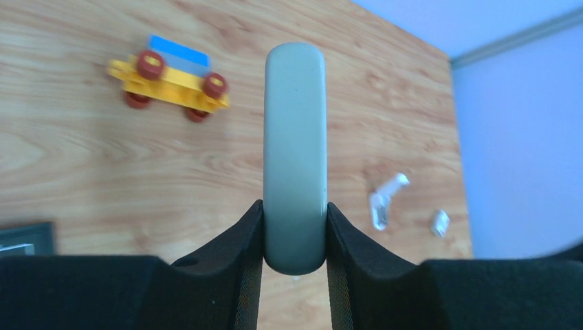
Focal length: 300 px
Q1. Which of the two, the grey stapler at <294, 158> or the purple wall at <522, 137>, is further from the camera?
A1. the purple wall

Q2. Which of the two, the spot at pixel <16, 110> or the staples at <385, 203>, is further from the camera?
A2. the staples at <385, 203>

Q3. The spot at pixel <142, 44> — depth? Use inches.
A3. 13.0 inches

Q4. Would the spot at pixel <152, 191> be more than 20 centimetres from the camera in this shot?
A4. yes

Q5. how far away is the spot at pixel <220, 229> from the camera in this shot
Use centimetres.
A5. 36.1 centimetres

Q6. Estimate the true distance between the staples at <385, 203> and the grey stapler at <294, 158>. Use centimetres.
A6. 44.1 centimetres

